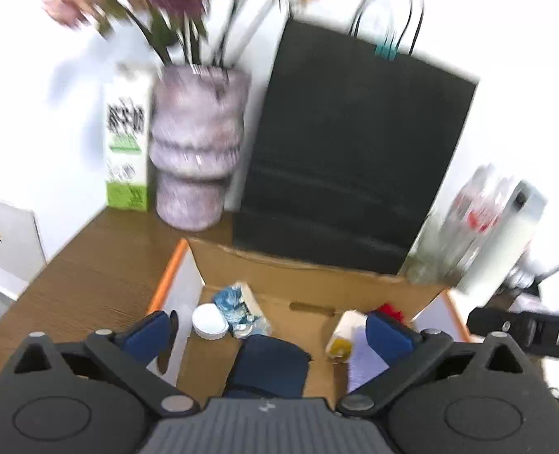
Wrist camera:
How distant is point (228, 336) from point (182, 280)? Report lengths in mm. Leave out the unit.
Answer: 77
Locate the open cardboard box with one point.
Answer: (312, 279)
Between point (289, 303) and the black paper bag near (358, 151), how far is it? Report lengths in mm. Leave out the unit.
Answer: 206
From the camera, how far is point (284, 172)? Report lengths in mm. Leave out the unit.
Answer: 392
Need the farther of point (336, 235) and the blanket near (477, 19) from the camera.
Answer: Blanket not visible
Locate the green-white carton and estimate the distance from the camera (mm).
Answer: (124, 143), 400 mm
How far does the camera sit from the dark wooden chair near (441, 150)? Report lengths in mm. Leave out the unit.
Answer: Not in frame
